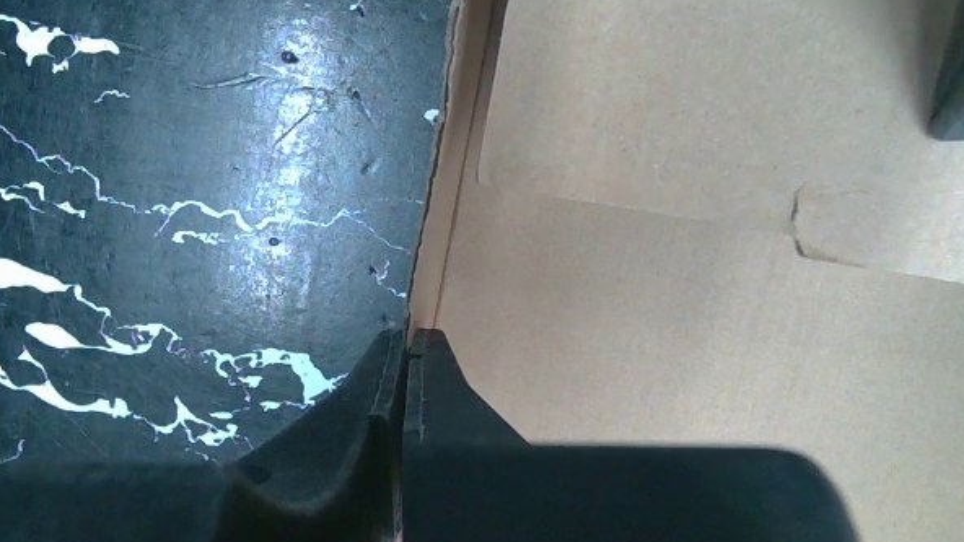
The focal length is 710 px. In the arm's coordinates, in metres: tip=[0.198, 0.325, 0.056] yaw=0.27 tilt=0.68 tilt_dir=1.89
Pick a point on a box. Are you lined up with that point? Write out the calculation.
Box: pixel (652, 327)
Spot straight below the gripper: (416, 303)
Error right in the picture ≈ 0.061 m
Error up in the picture ≈ -0.007 m
Picture right, in the arm's axes = (cos(yaw), sin(yaw)) = (cos(0.27), sin(0.27)) = (0.964, 0.267)
Picture up, in the arm's axes = (-sin(yaw), cos(yaw)) = (-0.267, 0.964)
Move = error right × picture right + error up × picture up = 0.061 × (0.964, 0.267) + (-0.007) × (-0.267, 0.964) = (0.061, 0.010) m
Target = tip + move = (0.198, 0.325) + (0.061, 0.010) = (0.259, 0.335) m
Length of the move = √(0.061² + 0.010²) = 0.062 m
Lined up (within 0.02 m)? 0.062 ≥ 0.02, so no
